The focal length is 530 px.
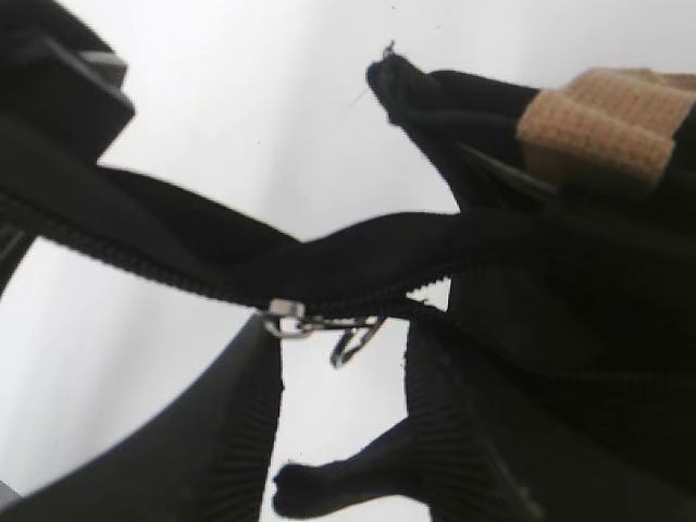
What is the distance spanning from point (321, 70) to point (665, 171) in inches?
10.20

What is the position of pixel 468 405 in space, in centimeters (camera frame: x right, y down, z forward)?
(1.8, 2.4, 8.0)

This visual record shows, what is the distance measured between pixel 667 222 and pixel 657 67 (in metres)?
0.174

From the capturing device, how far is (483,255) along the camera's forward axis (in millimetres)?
105

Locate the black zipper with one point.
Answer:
(163, 270)

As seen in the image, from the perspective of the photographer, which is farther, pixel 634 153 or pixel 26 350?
pixel 26 350

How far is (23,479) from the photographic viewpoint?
1.372 feet

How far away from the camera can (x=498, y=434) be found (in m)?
0.072

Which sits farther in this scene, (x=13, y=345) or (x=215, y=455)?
(x=13, y=345)

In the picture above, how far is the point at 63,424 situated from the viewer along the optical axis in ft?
1.324

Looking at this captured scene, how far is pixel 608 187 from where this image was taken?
0.105 meters

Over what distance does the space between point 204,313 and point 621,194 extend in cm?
29.5

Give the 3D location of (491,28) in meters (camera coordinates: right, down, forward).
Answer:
(0.073, -0.111, 0.280)

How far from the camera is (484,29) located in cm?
28.2

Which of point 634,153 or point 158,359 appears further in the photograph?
point 158,359

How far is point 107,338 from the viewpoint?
392 millimetres

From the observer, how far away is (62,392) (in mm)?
408

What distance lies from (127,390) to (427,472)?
33.0 centimetres
